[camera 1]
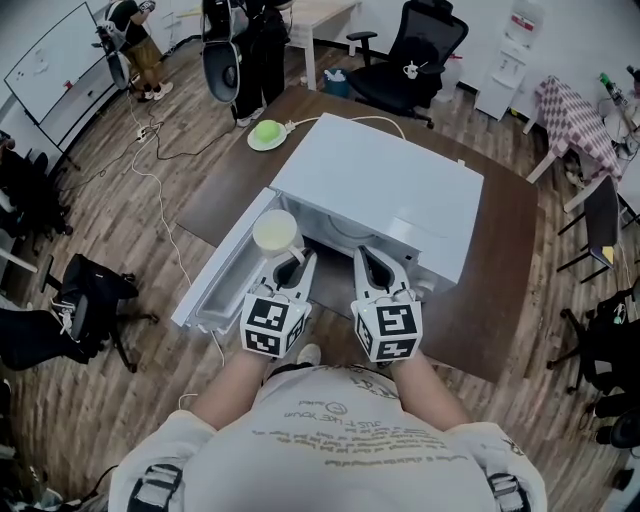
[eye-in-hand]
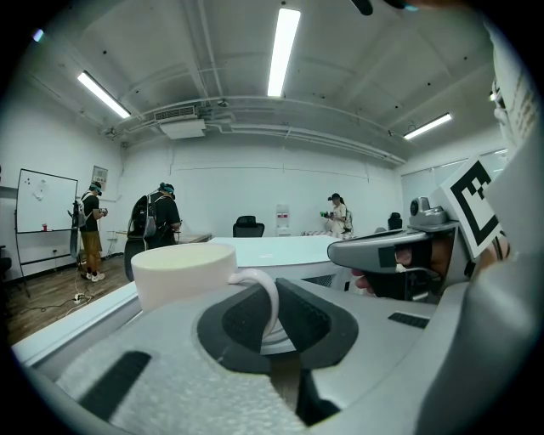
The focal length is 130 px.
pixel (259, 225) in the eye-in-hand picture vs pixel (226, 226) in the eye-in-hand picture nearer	pixel (259, 225) in the eye-in-hand picture
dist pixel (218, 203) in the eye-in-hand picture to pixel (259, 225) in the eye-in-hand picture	1.26 metres
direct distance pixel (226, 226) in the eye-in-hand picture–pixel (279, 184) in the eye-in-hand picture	1.42 metres
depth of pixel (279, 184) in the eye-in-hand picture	2.72 metres
